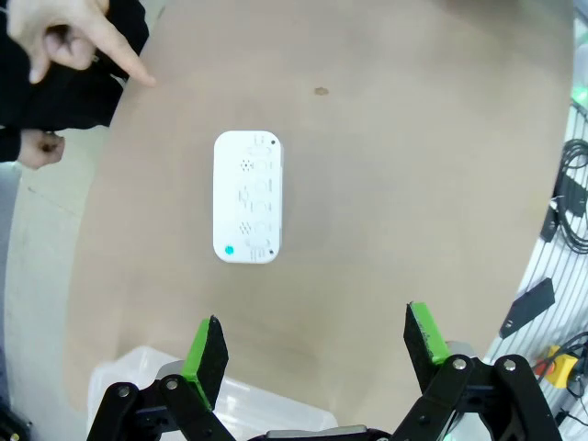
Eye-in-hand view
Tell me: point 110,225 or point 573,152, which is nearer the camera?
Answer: point 110,225
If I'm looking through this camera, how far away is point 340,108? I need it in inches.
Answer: roughly 14.5 inches
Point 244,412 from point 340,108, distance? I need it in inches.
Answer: roughly 16.6 inches
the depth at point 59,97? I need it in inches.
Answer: roughly 15.6 inches
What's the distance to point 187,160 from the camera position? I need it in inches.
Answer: roughly 14.9 inches
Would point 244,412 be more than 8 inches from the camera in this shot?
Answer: yes
